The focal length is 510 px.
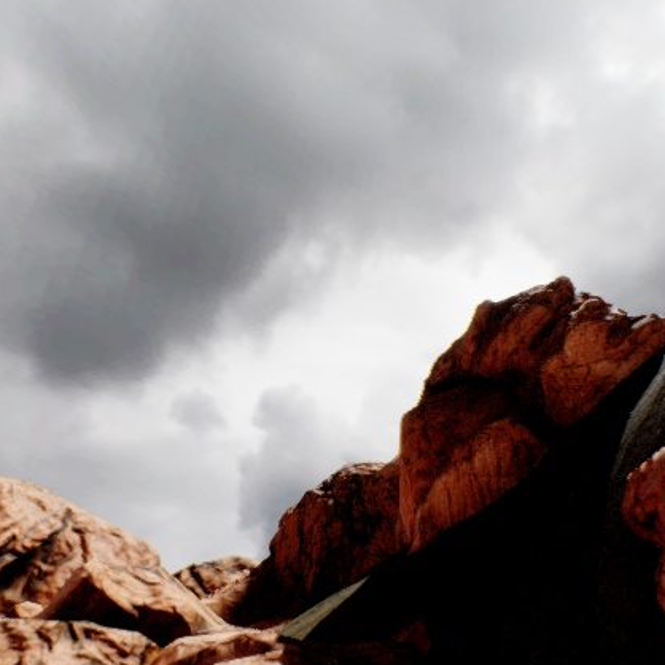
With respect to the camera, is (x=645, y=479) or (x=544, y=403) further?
(x=544, y=403)

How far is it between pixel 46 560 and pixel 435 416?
53316 mm

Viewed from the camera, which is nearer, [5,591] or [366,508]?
[366,508]

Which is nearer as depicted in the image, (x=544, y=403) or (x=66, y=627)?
(x=66, y=627)

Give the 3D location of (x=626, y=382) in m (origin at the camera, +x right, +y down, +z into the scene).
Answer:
(8.43, 1.59, 15.21)

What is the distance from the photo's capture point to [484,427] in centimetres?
1953

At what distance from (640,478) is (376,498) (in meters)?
32.0

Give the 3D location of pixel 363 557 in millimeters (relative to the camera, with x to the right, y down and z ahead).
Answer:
(2130, 15846, 33921)

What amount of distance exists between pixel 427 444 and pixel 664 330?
31.2 ft

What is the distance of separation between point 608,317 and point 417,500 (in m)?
10.3

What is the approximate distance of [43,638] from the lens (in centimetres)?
1340

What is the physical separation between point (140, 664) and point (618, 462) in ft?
46.0

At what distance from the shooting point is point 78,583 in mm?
16307

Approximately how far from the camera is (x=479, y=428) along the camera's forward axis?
19649 millimetres

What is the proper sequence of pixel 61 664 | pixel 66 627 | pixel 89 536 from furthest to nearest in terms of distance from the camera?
pixel 89 536 > pixel 66 627 > pixel 61 664

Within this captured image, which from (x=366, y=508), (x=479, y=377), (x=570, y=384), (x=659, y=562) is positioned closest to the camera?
(x=659, y=562)

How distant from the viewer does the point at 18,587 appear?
49.6 meters

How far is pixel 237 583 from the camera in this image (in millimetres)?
38879

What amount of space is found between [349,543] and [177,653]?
79.0 feet

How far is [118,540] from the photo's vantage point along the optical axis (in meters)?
61.6

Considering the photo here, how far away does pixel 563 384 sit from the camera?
17.7 metres

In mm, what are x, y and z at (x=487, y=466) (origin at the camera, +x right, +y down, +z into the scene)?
(5673, 5084, 18656)

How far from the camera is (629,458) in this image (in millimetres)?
9951
